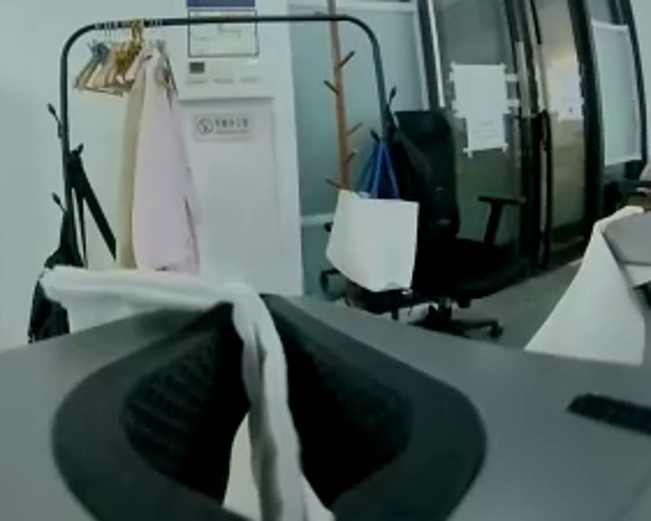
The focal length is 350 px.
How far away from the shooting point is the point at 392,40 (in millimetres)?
1813

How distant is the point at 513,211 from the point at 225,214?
80.33 inches

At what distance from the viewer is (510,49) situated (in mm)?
2109

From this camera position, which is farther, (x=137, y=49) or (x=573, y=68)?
(x=573, y=68)

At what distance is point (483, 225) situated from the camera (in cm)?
239.1

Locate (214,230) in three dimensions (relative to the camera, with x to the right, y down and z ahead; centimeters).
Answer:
(-46.9, -11.3, 147.1)

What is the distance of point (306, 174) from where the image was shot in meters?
1.891

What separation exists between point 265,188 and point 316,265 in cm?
79.6

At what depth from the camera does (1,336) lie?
1.317 metres

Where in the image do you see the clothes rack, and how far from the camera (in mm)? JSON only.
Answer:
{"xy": [283, 19], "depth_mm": 914}

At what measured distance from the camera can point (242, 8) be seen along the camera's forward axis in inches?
45.70

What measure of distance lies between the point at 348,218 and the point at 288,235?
451 mm

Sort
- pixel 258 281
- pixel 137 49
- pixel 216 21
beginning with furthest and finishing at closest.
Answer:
pixel 258 281, pixel 216 21, pixel 137 49

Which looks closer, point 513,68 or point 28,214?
point 28,214

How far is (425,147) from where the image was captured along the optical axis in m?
1.841

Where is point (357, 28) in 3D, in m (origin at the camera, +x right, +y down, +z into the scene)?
(0.237, -1.283, 1.720)

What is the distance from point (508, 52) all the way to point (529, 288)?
167.9 cm

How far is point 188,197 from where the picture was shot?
114.5cm

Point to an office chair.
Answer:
(443, 214)
